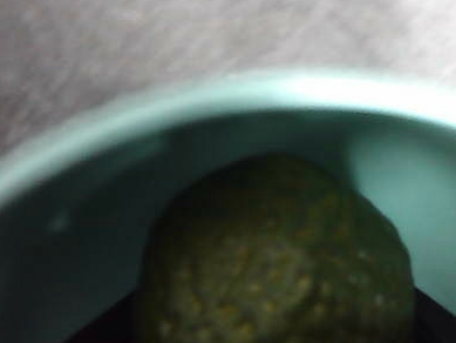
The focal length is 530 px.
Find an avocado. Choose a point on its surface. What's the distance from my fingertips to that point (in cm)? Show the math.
Where the fingertips would meet: pixel (280, 289), depth ≈ 12.3 cm
Avocado: pixel (278, 303), depth ≈ 7.3 cm
Ahead = object depth - fingertip depth = 7.3 - 12.3 = -5.0 cm
Right of the fingertips ≈ -0.1 cm
Down from the fingertips ≈ -1.0 cm
Total distance = √(ahead² + right² + down²) = √((-5.0)² + (-0.1)² + (-1.0)²) = 5.1 cm
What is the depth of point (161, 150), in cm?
11.1
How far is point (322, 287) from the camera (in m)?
0.075
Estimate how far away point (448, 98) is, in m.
0.132
